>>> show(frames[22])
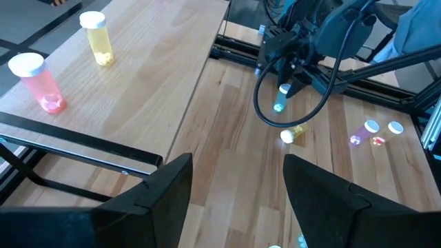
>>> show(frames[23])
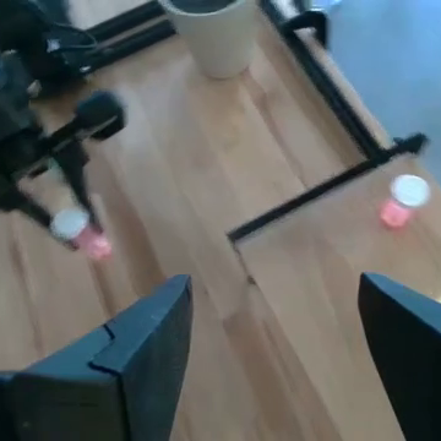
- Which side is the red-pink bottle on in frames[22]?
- Left.
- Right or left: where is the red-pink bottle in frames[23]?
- Right.
